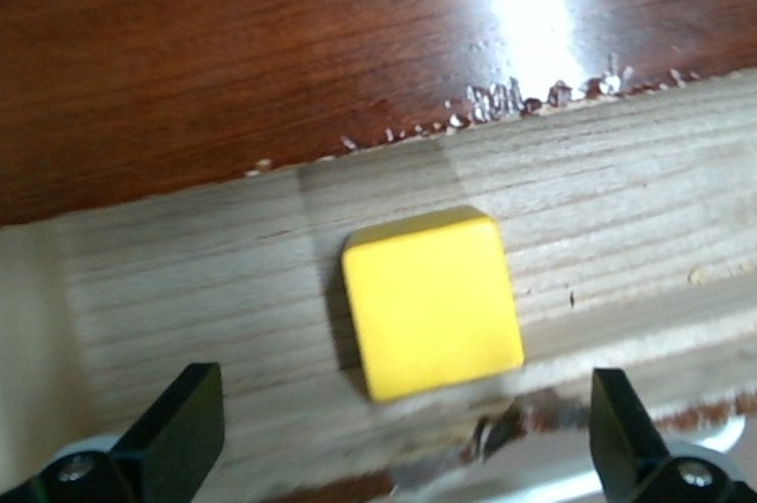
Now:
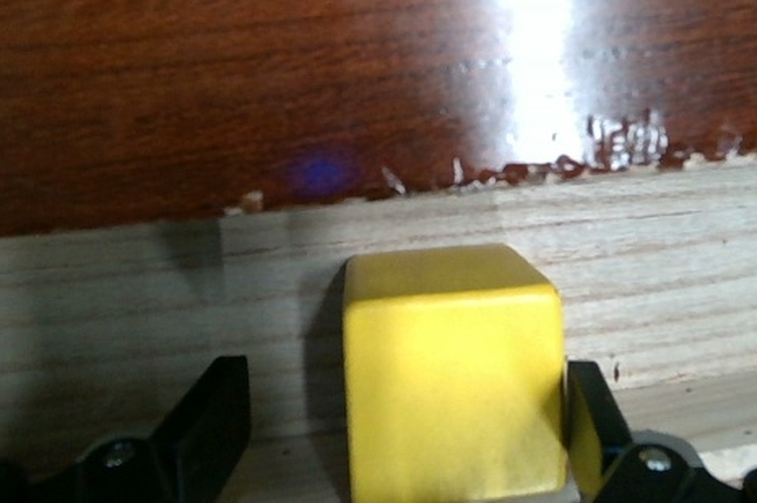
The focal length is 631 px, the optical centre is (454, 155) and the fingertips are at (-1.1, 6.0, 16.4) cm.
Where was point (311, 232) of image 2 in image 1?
[319, 214]
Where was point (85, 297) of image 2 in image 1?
[157, 282]
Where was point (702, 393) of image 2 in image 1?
[641, 307]
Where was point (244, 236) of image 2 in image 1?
[270, 222]
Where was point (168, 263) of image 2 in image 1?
[216, 249]
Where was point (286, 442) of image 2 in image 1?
[319, 376]
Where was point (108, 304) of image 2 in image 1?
[174, 285]
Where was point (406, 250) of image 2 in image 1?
[392, 220]
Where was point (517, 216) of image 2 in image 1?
[475, 184]
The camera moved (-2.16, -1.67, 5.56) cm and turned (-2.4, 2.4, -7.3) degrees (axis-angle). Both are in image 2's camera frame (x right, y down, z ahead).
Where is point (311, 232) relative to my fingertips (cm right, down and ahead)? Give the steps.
Same point in image 1: (319, 214)
Lens distortion: small
Without the rotation = (319, 214) rotated by (2.4, -2.4, 7.3) degrees = (287, 169)
Parallax in y = 169 - 232 = -63 px
Pixels from centre = 169 - 155 = 14 px
Depth = (focal length * move down - pixels from centre * move ahead) / parallax = (631 * (-1.67) - 14 * 5.56) / (-63) = (-1053.77 - 77.84) / (-63) = -1131.61 / (-63) = 18.0 cm
Right of the camera = (x - centre x) * depth / focal length = (311 - 454) * 18.0 / 631 = -4.1 cm
Down from the camera = (y - centre y) * depth / focal length = (232 - 155) * 18.0 / 631 = 2.2 cm
From the fingertips = (right, down, depth) - fingertips = (-4.1, 2.2, 18.0) - (-1.1, 6.0, 16.4) = (-3.0, -3.8, 1.6) cm
Between the fingers? no
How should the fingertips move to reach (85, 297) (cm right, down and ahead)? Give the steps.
Same point in image 1: (157, 282)
Lens distortion: small
Without the rotation = (157, 282) rotated by (2.4, -2.4, 7.3) degrees = (114, 216)
Parallax in y = 216 - 297 = -81 px
Pixels from centre = 216 - 155 = 61 px
Depth = (focal length * move down - pixels from centre * move ahead) / parallax = (631 * (-1.67) - 61 * 5.56) / (-81) = (-1053.77 - 339.16) / (-81) = -1392.93 / (-81) = 17.2 cm
Right of the camera = (x - centre x) * depth / focal length = (85 - 454) * 17.2 / 631 = -10.1 cm
Down from the camera = (y - centre y) * depth / focal length = (297 - 155) * 17.2 / 631 = 3.9 cm
From the fingertips = (right, down, depth) - fingertips = (-10.1, 3.9, 17.2) - (-1.1, 6.0, 16.4) = (-9.0, -2.1, 0.8) cm
Between the fingers? no
